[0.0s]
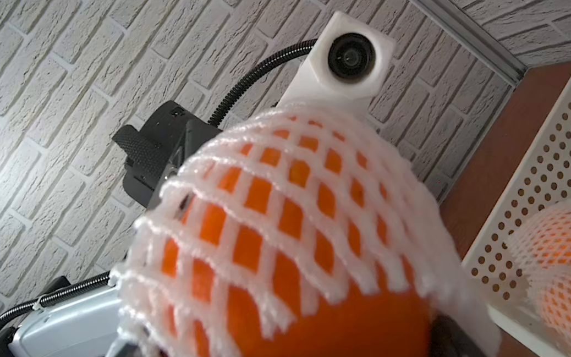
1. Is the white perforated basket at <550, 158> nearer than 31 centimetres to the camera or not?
no
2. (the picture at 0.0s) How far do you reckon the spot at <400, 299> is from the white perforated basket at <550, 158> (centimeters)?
45.5 centimetres
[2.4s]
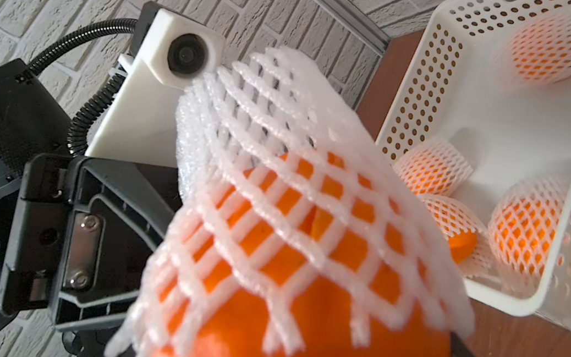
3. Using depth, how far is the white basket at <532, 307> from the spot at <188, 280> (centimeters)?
25.4 centimetres
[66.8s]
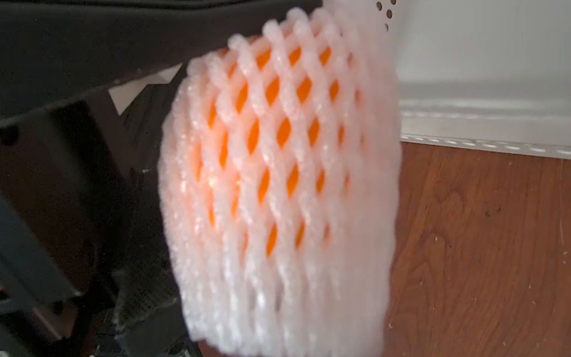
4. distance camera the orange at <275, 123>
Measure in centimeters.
7.5 centimetres
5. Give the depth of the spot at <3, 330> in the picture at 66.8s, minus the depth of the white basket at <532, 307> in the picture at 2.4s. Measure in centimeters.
-13.9 centimetres
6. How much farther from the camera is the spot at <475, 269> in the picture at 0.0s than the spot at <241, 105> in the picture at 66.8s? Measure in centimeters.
36.1 centimetres
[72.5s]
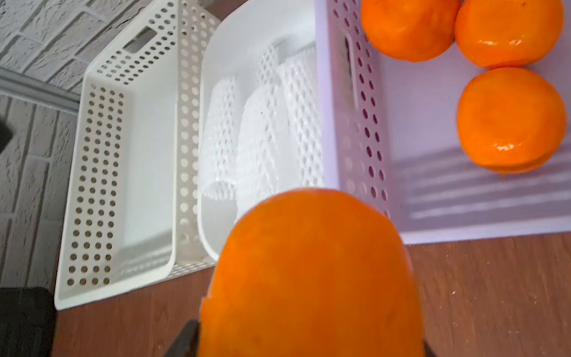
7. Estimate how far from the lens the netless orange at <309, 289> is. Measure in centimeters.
6.9 centimetres
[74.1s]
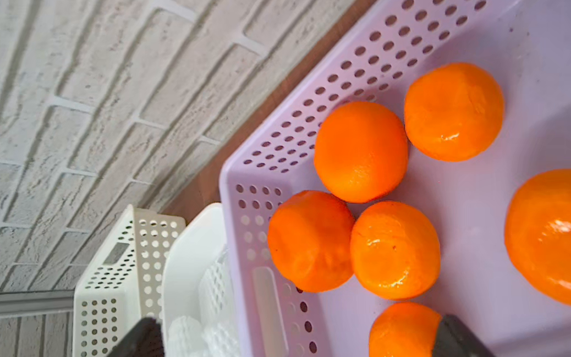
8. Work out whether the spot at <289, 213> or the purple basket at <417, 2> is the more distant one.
the spot at <289, 213>
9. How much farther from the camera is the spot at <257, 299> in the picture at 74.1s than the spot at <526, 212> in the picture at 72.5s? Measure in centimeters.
7.3 centimetres
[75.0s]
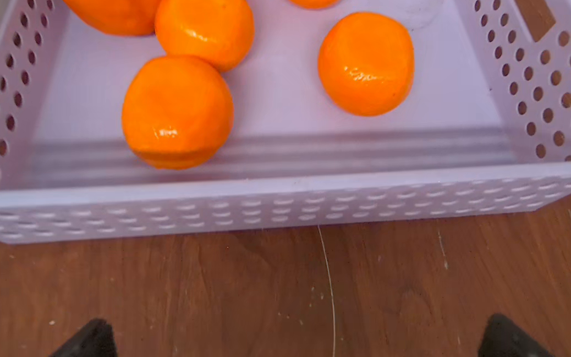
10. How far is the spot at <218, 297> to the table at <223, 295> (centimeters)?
0.3 centimetres
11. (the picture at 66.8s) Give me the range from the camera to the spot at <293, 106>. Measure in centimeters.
7.4 centimetres
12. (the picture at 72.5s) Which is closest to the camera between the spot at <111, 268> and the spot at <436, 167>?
the spot at <436, 167>
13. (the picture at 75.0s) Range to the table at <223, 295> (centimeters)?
20.5 centimetres
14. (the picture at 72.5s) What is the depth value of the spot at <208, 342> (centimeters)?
7.4 centimetres
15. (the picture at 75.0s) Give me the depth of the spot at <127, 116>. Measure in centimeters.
19.4 centimetres
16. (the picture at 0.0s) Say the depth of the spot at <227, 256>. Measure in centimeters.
7.6 centimetres
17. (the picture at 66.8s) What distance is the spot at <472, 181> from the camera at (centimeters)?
27.1 centimetres
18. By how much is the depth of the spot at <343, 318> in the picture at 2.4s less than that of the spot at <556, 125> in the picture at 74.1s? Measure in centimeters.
15.1 centimetres
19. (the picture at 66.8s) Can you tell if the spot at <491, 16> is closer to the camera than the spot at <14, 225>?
no
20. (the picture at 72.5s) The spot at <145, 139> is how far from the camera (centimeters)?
57.5 centimetres
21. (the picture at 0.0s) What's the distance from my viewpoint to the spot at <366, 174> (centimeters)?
8.5 centimetres
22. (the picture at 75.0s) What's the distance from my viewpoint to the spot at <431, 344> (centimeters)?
20.2 centimetres
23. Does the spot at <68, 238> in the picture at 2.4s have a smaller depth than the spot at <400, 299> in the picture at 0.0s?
no
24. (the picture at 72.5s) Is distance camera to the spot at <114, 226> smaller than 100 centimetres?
yes
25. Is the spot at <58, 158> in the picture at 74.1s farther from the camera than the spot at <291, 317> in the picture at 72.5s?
yes
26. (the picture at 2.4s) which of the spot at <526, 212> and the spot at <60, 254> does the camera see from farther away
the spot at <526, 212>
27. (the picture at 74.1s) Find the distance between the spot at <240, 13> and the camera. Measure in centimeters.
37.0 centimetres
